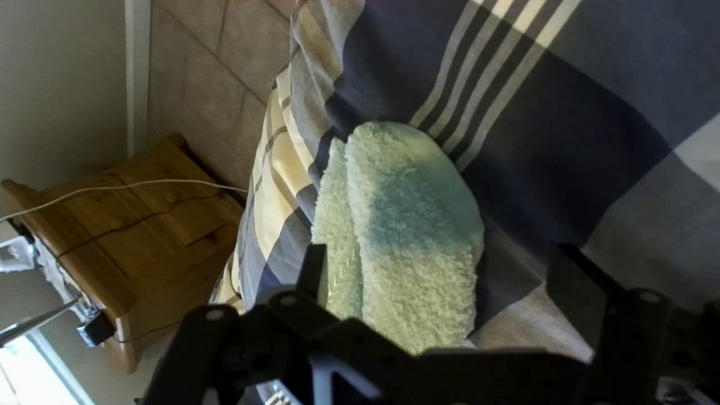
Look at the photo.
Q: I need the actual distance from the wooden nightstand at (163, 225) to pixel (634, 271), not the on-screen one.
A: 156.7cm.
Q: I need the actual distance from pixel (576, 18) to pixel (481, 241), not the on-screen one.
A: 10.1cm.
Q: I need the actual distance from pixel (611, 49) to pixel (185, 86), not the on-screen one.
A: 173.9cm.
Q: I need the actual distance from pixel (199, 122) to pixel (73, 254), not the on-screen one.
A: 66.8cm.
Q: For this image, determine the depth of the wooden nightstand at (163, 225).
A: 149.8cm.
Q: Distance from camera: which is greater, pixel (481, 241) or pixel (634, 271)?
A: Pixel (481, 241).
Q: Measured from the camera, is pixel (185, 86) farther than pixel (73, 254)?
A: Yep.
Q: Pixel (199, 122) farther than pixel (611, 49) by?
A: 154.5cm.
